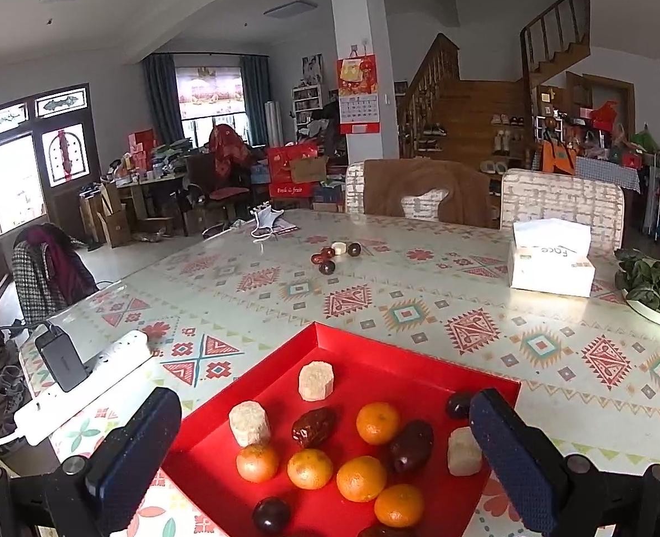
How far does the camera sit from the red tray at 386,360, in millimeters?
~339 mm.
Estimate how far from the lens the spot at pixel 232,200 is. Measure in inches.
~138.1 in.
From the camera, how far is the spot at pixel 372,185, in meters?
~1.089 m.
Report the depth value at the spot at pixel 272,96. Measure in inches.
~270.5 in.
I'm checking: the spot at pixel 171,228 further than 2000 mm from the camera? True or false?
True.
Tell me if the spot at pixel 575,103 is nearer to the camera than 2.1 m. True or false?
False.
